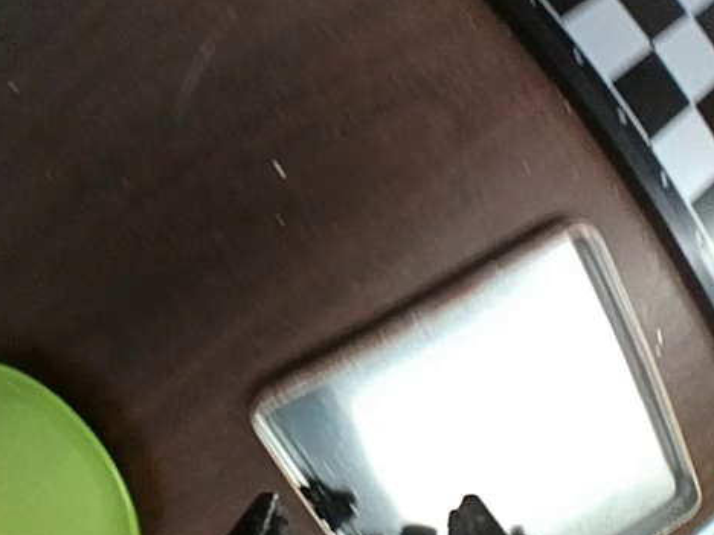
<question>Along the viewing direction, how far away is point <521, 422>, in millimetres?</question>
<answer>217 millimetres.</answer>
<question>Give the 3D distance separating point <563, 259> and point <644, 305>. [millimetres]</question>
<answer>49 millimetres.</answer>
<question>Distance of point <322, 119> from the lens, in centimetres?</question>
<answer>20.7 centimetres.</answer>
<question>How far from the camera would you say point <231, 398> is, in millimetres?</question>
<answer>220 millimetres.</answer>
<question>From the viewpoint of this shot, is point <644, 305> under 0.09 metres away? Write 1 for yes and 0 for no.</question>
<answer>0</answer>
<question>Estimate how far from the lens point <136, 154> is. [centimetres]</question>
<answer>21.0 centimetres.</answer>
